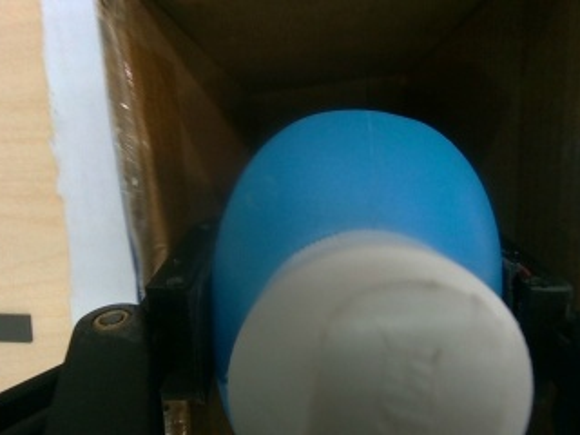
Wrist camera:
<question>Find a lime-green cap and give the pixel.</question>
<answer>This photo doesn't show any lime-green cap.</answer>
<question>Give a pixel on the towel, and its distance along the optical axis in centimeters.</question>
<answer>I don't see any towel in this image.</answer>
<question>Find a blue bottle and give the pixel.</question>
<answer>(359, 207)</answer>
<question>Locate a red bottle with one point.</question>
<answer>There isn't a red bottle in this view.</answer>
